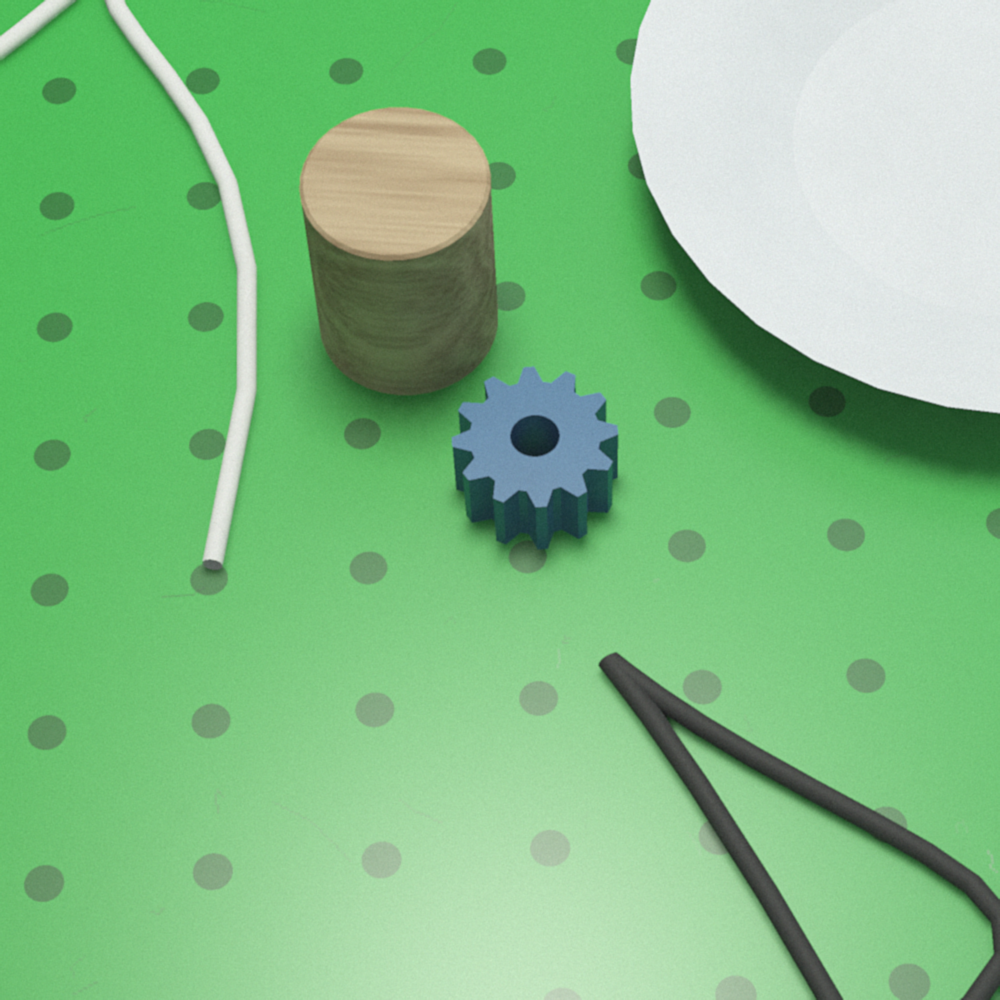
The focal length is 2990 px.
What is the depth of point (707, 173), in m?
0.658
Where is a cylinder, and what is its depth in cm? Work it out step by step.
Location: (401, 249)
Edges: (384, 108), (425, 392)
Apparent span = sqrt((425 - 384)^2 + (392 - 108)^2) = 287 px
True span ≈ 6.3 cm
Depth = focal length * true span / apparent span = 2990 * 6.3 / 287 = 65.6 cm
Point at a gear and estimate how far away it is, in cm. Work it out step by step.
Location: (535, 457)
Edges: (535, 367), (535, 543)
Apparent span = 543 - 367 = 176 px
True span ≈ 3.7 cm
Depth = focal length * true span / apparent span = 2990 * 3.7 / 176 = 62.9 cm
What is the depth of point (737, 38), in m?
0.682
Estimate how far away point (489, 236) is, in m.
0.623
